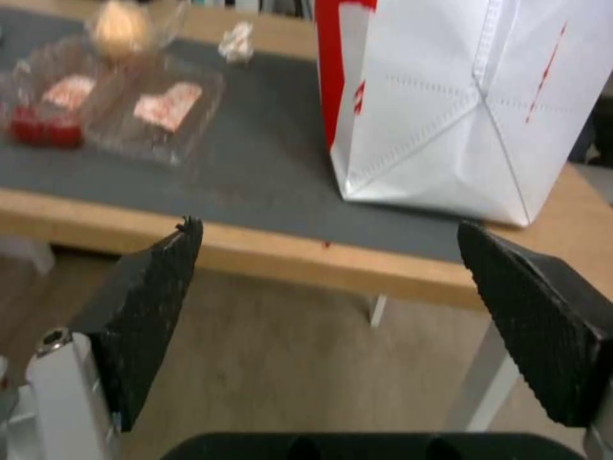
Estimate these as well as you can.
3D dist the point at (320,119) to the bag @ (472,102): 21 cm
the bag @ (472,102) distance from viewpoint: 26 cm
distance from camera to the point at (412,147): 28 cm
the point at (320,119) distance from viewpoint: 43 cm
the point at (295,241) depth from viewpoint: 27 cm
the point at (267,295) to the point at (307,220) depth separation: 92 cm
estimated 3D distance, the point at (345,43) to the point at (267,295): 101 cm
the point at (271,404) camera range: 100 cm
